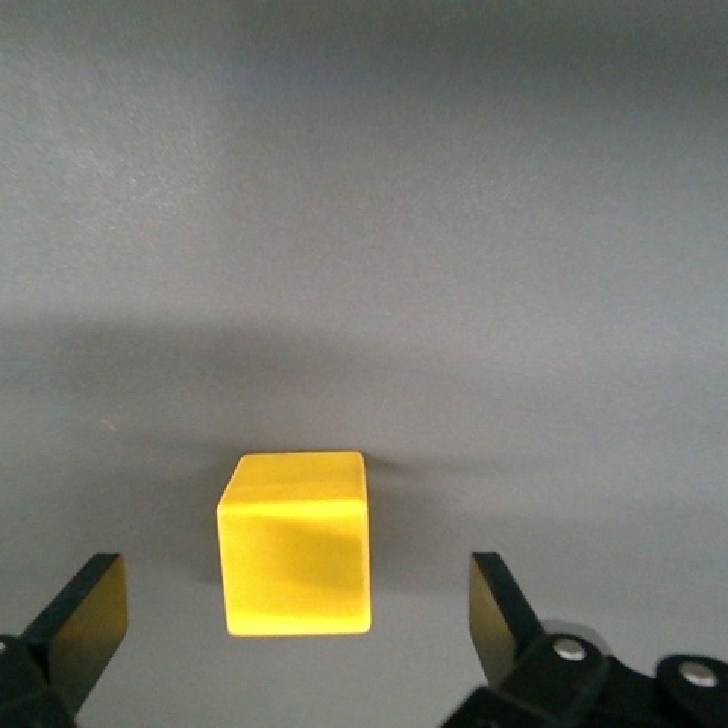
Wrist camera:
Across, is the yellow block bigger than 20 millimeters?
yes
